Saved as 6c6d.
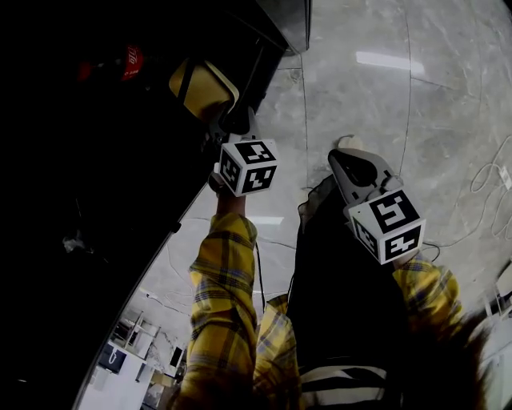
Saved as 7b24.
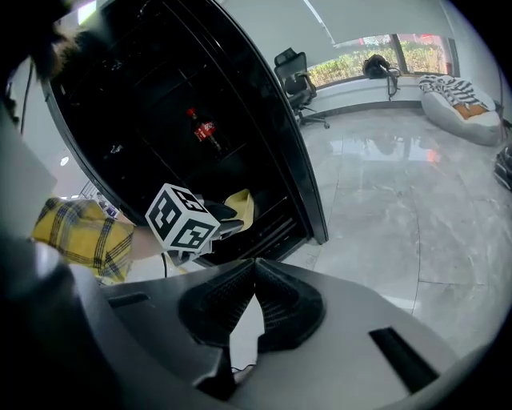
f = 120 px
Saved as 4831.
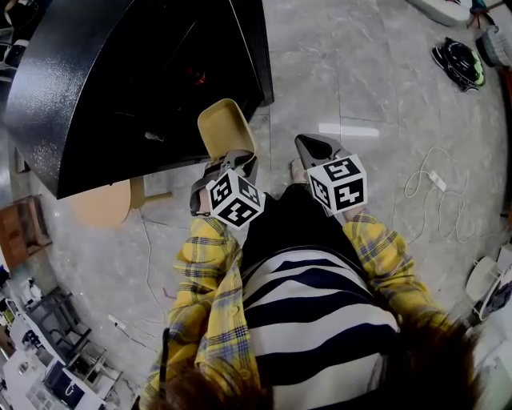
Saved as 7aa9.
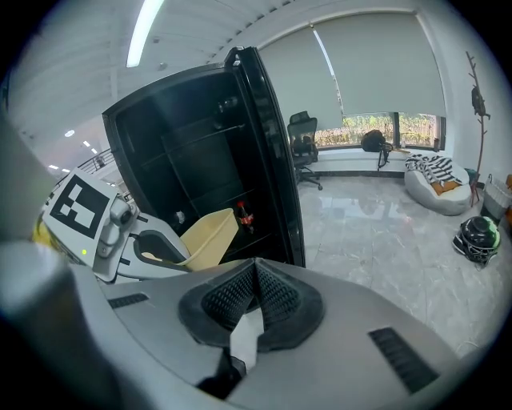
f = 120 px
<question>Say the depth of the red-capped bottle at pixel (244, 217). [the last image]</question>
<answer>475 millimetres.</answer>
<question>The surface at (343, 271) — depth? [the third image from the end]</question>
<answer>354 millimetres.</answer>
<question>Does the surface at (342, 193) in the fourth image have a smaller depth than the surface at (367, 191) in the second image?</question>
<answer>No.</answer>
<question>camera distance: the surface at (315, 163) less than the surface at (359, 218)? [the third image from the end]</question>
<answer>No.</answer>
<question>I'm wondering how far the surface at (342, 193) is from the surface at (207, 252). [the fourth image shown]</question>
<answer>1600 millimetres.</answer>
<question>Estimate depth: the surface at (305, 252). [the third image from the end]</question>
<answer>486 millimetres.</answer>
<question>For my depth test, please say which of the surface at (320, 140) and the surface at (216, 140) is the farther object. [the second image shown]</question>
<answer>The surface at (320, 140).</answer>
